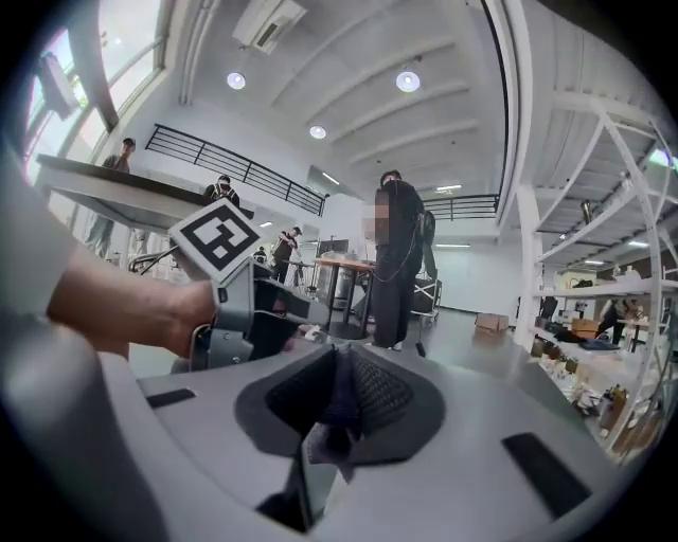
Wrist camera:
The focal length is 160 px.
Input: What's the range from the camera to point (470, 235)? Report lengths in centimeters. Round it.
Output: 388 cm
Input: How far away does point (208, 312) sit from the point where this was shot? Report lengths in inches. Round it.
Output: 4 in
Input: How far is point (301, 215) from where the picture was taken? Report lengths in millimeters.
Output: 5601 mm
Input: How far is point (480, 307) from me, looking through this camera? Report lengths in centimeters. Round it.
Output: 407 cm
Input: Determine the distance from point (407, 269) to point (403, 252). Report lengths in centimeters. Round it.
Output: 13 cm
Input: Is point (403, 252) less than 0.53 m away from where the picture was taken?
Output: no
